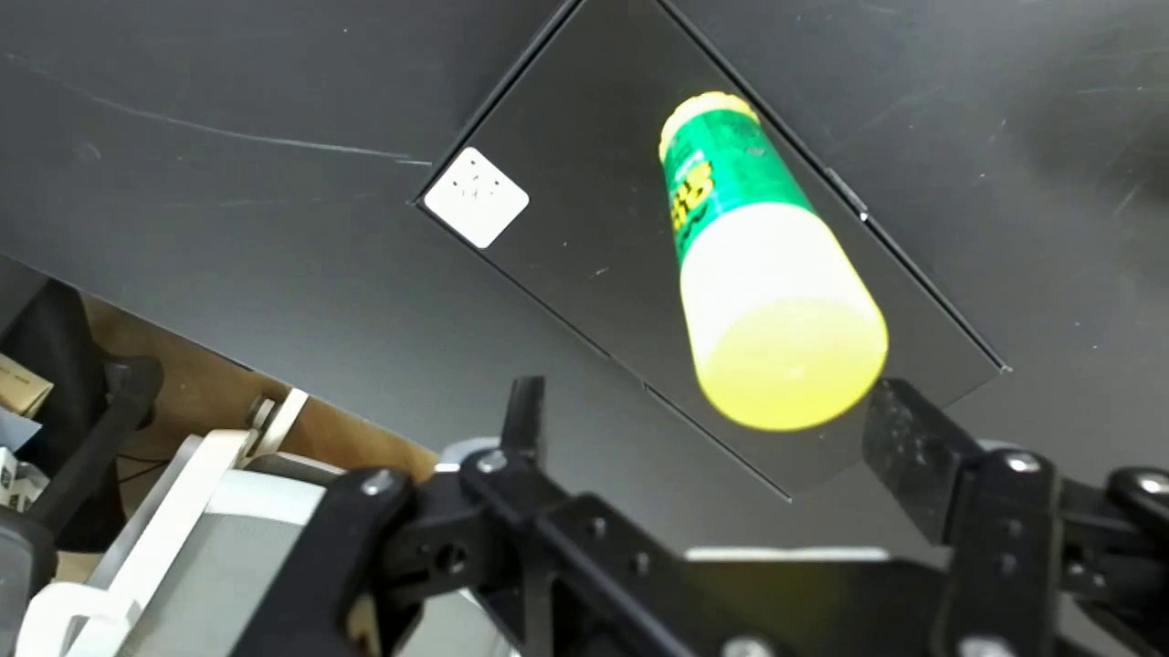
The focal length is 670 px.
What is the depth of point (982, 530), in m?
0.093
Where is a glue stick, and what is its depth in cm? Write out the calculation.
Location: (763, 264)
Edges: (682, 307), (823, 220)
Span in pixels = sqrt((823 - 682)^2 + (307 - 220)^2) = 166 px
Physical span: about 3.0 cm
Depth = focal length * physical span / span in pixels = 670 * 3.0 / 166 = 12.1 cm
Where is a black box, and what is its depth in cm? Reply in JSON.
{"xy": [602, 246], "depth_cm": 22.4}
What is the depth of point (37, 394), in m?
0.751
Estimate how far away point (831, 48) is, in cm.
25.7
